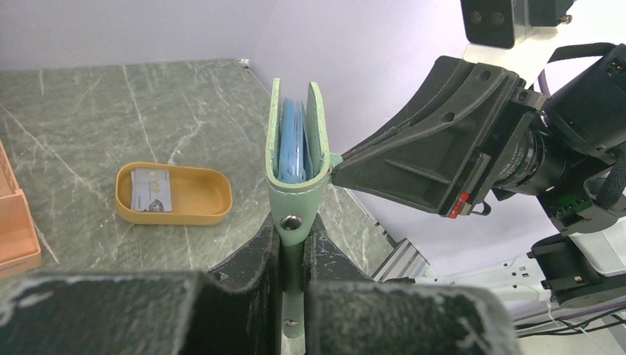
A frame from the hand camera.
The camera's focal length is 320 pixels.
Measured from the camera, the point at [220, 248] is 0.577 metres away.
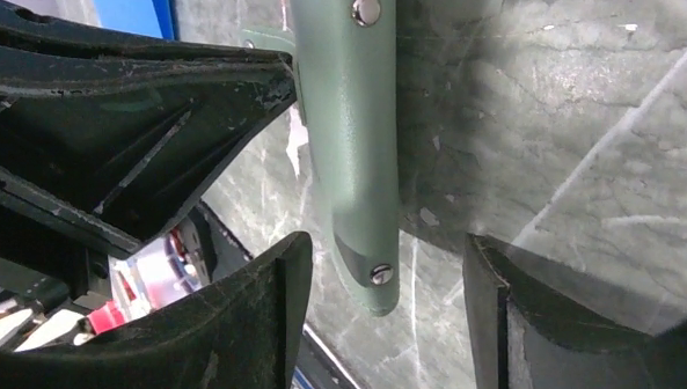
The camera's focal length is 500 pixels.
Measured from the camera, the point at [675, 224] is 0.095 metres away.
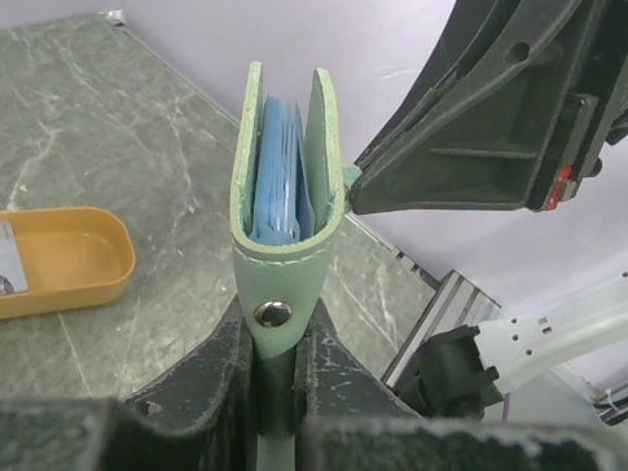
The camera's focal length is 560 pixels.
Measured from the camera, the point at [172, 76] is 0.887 metres away.
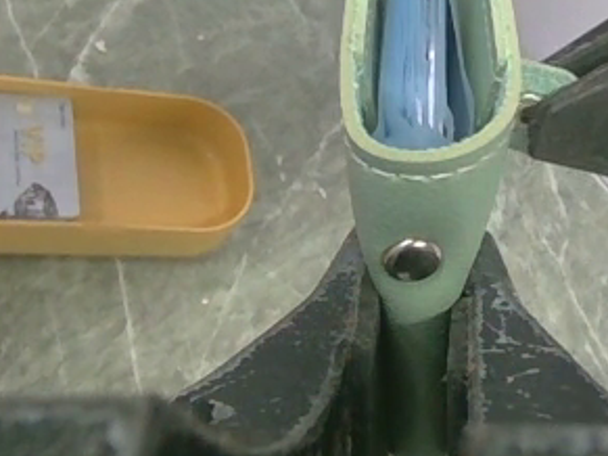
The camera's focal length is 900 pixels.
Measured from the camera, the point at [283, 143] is 0.690 metres away.
